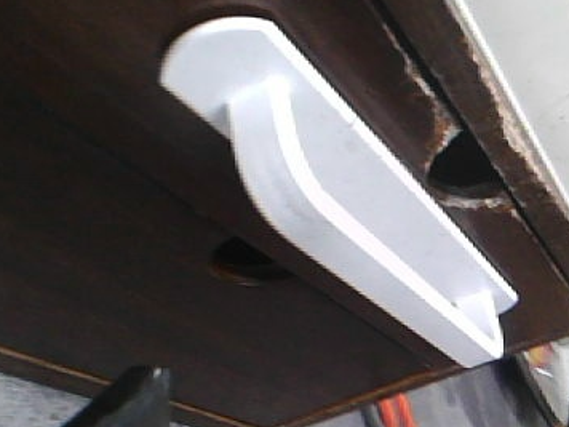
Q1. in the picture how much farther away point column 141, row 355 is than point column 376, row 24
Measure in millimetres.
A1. 137 mm

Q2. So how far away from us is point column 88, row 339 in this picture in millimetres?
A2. 296 mm

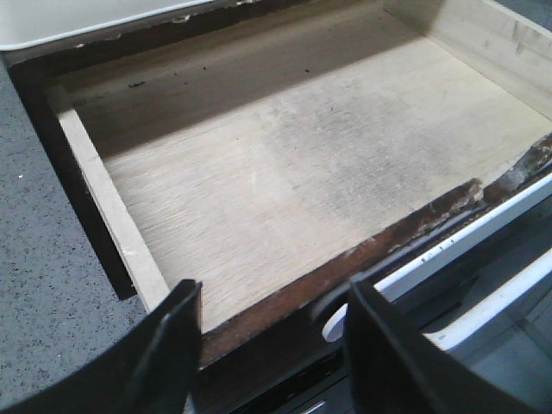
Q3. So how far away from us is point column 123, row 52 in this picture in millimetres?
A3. 216 mm

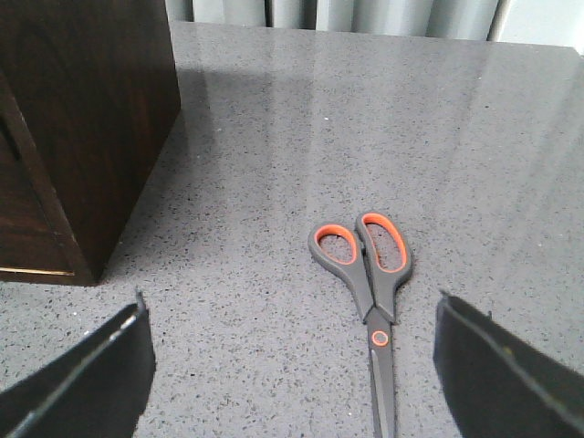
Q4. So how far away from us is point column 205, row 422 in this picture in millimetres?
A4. 258 mm

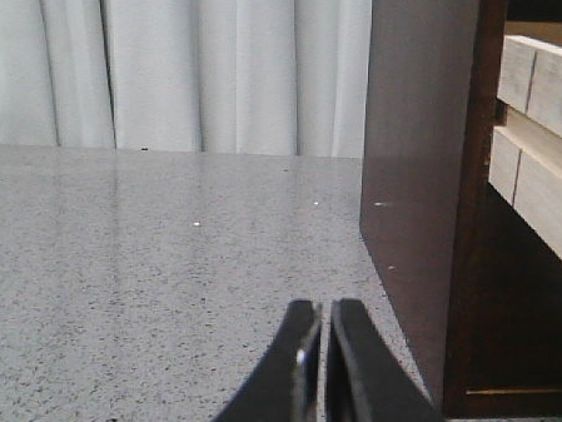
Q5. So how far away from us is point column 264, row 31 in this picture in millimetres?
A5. 719 mm

